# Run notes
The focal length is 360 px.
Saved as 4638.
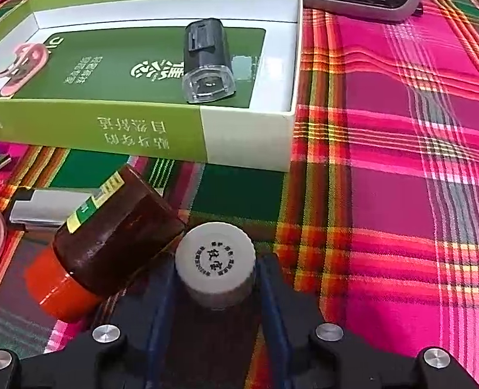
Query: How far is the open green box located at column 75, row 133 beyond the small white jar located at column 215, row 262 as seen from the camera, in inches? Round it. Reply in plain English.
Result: The open green box located at column 75, row 133 sits 2 in further back.
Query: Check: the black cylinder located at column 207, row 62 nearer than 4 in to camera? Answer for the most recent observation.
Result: nope
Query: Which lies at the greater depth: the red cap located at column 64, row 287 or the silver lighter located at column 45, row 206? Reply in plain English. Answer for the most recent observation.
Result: The more distant is the silver lighter.
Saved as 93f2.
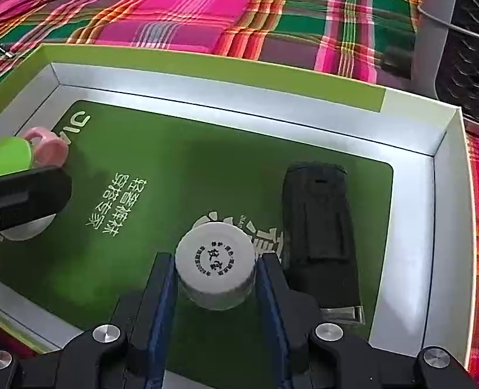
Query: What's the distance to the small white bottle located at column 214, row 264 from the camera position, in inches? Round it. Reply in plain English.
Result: Roughly 4 in.
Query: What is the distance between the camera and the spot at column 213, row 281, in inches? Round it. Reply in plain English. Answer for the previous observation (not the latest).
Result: Close to 4 in.
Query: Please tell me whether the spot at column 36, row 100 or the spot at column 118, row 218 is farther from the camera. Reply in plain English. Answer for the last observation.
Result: The spot at column 36, row 100 is more distant.
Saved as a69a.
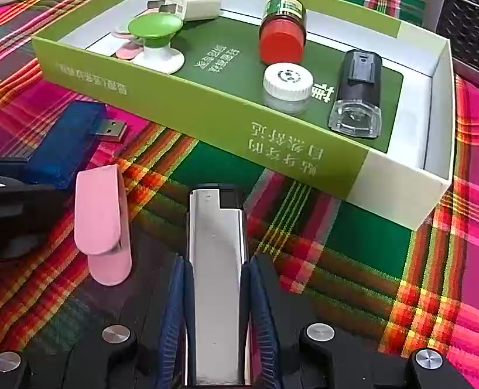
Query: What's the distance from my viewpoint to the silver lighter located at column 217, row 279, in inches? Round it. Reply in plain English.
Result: I'd say 5 in.
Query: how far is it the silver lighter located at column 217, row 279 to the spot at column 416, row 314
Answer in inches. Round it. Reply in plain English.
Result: I get 3 in.
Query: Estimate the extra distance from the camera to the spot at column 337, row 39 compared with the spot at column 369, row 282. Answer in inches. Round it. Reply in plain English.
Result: The gap is 4 in.
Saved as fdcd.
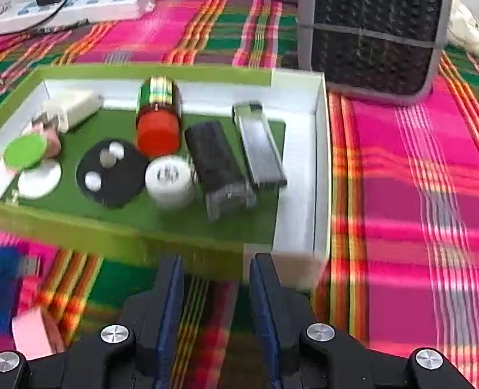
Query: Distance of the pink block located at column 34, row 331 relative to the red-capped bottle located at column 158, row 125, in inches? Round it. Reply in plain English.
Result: That's roughly 5 in.
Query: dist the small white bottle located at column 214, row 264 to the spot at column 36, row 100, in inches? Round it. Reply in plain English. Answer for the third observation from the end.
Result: Roughly 7 in in a straight line.
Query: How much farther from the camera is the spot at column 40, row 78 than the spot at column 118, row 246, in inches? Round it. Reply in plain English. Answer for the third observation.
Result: That's about 3 in.
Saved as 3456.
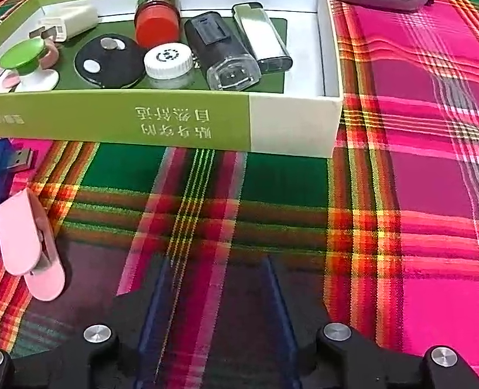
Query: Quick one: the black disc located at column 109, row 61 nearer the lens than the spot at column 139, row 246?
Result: nope
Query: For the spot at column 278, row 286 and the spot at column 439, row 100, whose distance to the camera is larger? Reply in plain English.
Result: The farther one is the spot at column 439, row 100.
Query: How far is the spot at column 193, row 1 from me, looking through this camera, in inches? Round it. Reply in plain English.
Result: 9 in from the camera.
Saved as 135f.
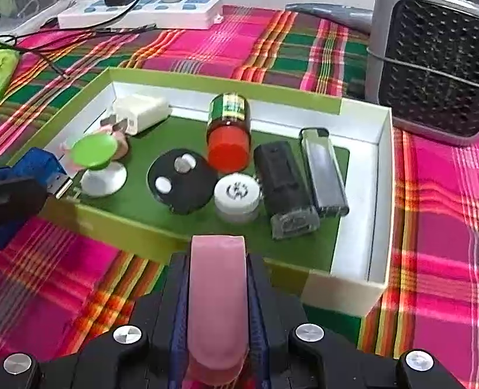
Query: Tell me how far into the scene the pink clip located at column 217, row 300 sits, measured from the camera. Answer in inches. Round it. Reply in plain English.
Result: I'd estimate 4 in.
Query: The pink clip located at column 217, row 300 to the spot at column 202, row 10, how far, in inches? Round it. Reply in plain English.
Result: Roughly 16 in.
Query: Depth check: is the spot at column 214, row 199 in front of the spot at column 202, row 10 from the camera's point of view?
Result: yep
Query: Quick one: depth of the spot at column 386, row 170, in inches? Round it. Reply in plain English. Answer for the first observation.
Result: Around 6 in.
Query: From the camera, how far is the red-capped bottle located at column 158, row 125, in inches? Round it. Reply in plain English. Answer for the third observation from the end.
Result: Roughly 8 in from the viewpoint.
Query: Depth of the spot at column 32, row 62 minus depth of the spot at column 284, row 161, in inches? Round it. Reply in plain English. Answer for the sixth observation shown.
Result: The gap is 7 in.
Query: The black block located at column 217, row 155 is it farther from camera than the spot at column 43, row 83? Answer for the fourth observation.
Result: nope
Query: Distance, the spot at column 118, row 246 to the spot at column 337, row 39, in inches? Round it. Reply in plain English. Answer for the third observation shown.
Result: About 8 in, straight-line.
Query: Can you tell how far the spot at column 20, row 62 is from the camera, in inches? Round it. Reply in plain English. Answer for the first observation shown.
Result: It's roughly 8 in from the lens.
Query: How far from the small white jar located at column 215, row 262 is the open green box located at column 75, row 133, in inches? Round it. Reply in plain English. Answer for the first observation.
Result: My estimate is 4 in.
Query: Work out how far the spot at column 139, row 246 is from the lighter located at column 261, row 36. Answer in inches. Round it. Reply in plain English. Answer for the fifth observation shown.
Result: Roughly 6 in in a straight line.
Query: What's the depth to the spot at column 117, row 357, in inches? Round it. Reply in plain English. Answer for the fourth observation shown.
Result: The spot at column 117, row 357 sits about 3 in away.
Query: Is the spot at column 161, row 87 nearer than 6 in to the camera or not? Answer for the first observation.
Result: nope
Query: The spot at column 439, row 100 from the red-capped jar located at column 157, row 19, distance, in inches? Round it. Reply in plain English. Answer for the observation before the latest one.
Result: Around 7 in.
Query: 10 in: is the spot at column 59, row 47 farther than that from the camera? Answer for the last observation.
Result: yep
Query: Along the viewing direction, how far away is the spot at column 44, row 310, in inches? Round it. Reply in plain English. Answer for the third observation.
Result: 5 in, roughly.
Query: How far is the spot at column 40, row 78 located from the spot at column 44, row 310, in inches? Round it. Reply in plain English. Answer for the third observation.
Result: Around 6 in, point to point.
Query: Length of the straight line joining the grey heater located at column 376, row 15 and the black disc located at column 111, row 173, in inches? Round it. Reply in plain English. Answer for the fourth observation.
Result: The distance is about 8 in.
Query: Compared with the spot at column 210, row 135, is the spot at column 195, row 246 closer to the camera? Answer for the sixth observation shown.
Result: yep
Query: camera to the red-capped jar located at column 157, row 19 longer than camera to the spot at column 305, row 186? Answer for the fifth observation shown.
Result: yep
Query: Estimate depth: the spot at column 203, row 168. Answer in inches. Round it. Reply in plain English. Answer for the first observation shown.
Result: 6 in from the camera.
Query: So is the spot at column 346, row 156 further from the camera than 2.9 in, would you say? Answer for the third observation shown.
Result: yep
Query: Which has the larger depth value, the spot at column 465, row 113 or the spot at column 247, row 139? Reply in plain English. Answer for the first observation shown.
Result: The spot at column 465, row 113 is more distant.
